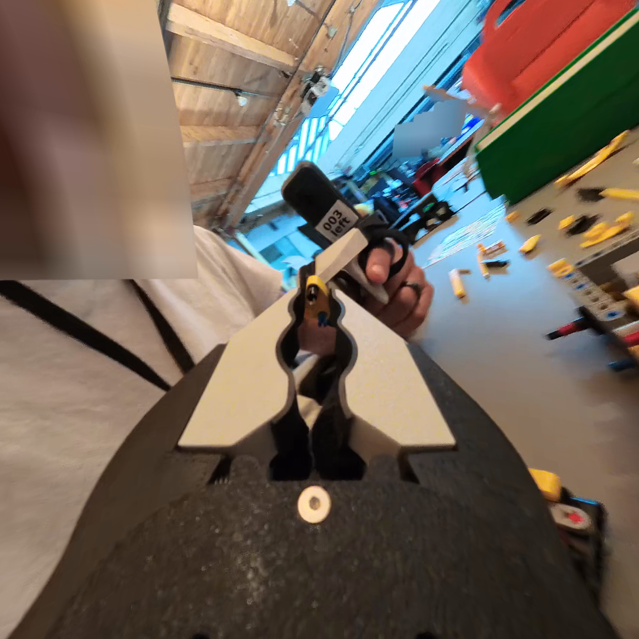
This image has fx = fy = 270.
Compared with the point at (44, 301), is the point at (187, 9) farther from the camera? Answer yes or no.
Yes.
If you measured from the camera, would the point at (625, 89) or the point at (495, 612) be closer?
The point at (495, 612), it seems.
Any idea how far the point at (516, 266) is from the point at (187, 9) in cm?
399.7 centimetres or so.
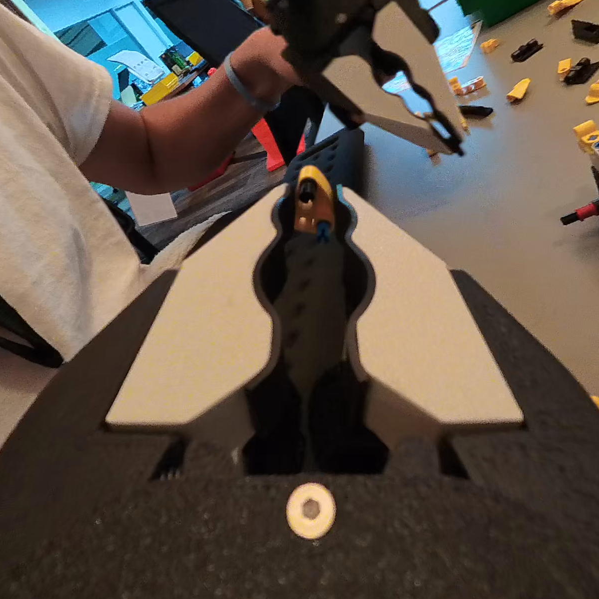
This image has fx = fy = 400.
Compared with the point at (200, 301), is the point at (230, 110) farther from the camera? Answer yes or no.
Yes.
If you measured from the camera, would the point at (189, 365) or the point at (543, 253) be closer?
The point at (189, 365), it seems.
Any idea how far the point at (200, 301) is from the point at (263, 126) in cm?
248.1 centimetres or so.
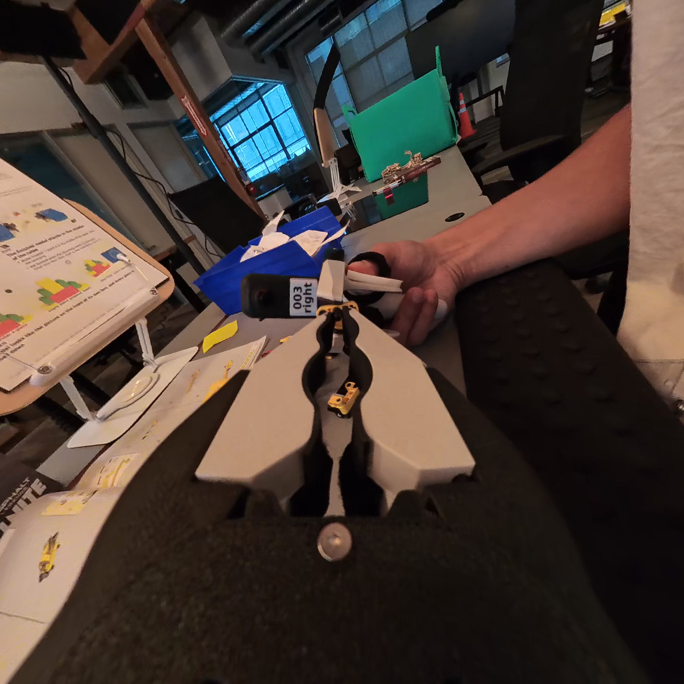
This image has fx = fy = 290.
Compared with the point at (129, 294), is the point at (607, 65) farther from the camera? Answer yes or no.
Yes.
If you measured from the camera, would the point at (216, 466) or the point at (228, 621) be closer?
The point at (228, 621), it seems.
Any idea how far the point at (607, 65) is from the point at (228, 621) in cm?
585.3 centimetres or so.
